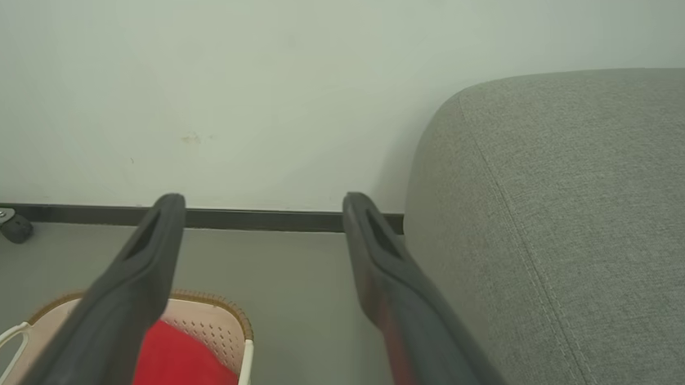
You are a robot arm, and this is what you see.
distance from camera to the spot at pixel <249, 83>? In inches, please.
The spot at pixel <249, 83> sits about 23.4in away.

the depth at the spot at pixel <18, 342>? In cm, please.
I'd say 56.3cm.

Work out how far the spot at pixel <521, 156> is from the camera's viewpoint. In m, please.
The depth is 0.366m.

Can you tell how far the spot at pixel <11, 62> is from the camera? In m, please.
The spot at pixel <11, 62> sits about 0.576m away.

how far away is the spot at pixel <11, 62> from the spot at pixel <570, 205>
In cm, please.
About 78.9cm, straight-line.

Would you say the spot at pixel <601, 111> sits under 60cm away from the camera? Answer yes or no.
yes

